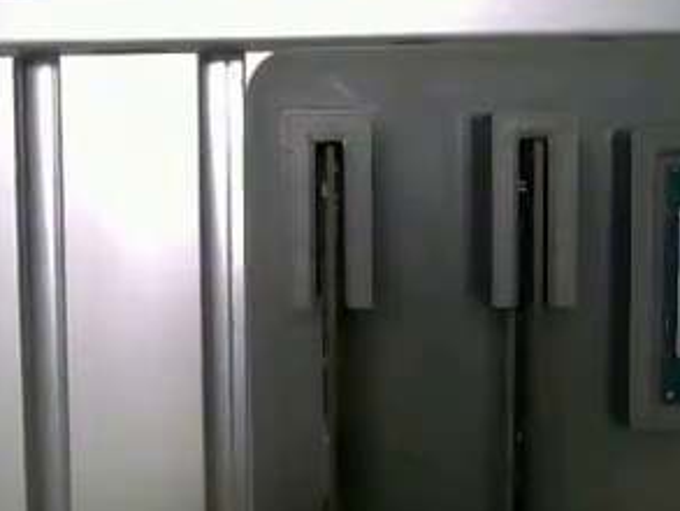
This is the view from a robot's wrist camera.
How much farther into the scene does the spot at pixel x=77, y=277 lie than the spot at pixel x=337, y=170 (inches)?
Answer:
1.3 inches
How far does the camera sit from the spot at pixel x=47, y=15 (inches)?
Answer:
7.5 inches
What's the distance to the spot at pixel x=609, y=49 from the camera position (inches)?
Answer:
7.3 inches
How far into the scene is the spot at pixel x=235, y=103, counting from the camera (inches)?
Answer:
7.7 inches
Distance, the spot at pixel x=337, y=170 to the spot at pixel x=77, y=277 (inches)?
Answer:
2.7 inches
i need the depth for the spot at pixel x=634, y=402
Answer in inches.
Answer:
7.0 inches
